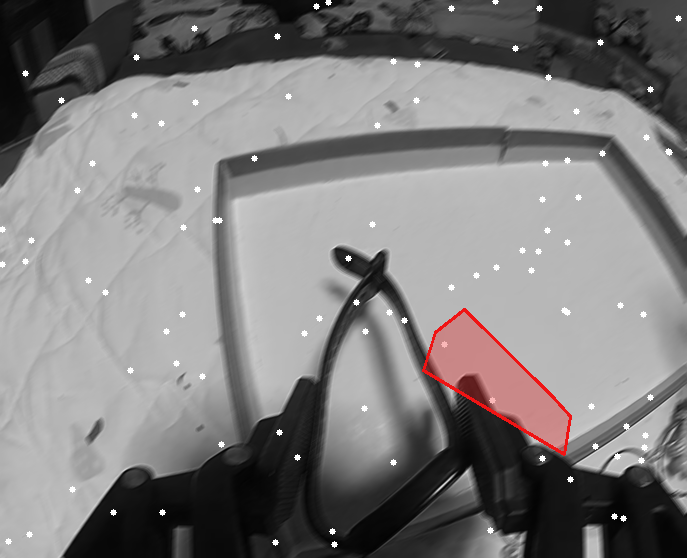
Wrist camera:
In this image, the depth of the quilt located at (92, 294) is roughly 0.20 m.
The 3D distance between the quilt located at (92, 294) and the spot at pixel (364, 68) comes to 0.33 m.
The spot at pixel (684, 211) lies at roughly 0.27 m from the camera.
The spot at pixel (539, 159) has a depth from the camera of 0.27 m.
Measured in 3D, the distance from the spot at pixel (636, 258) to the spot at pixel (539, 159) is 0.12 m.
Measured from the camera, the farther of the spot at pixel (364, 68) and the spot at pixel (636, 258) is the spot at pixel (364, 68).
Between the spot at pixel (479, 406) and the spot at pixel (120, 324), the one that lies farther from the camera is the spot at pixel (120, 324).
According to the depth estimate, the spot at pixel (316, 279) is 0.21 m from the camera.
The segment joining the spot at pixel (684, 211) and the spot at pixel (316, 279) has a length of 0.42 m.
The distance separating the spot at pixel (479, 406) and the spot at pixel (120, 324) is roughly 0.20 m.
